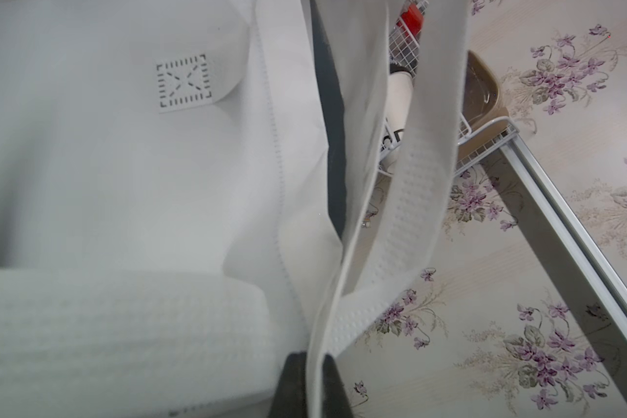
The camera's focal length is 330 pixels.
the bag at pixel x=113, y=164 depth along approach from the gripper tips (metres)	0.049
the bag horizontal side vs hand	left
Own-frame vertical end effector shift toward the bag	up
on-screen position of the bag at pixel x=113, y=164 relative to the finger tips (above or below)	above
